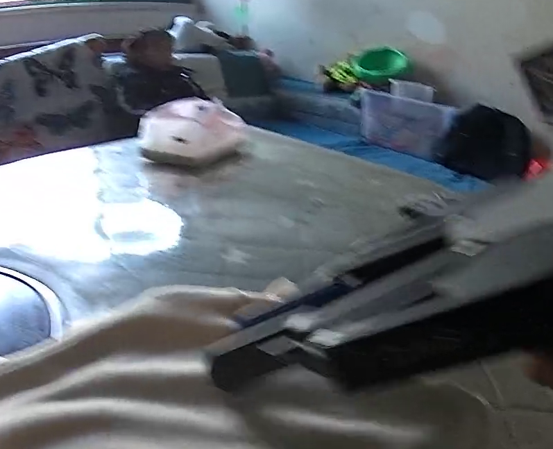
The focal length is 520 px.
The cream garment at pixel (105, 411) is at a depth of 185 mm.
The distance between the lens and the point at (179, 35) is 2468 mm.
The cream garment at pixel (105, 411) and the point at (509, 277) sit about 153 mm from each other.
Of the point at (514, 331) and the point at (522, 246), the camera is closer to the point at (514, 331).
The z-distance from the camera to the point at (113, 116) is 1997 mm.
Of the point at (509, 277) and the point at (134, 447), the lower depth value goes to the point at (509, 277).
Looking through the camera, the point at (407, 336) is about 134 mm away.
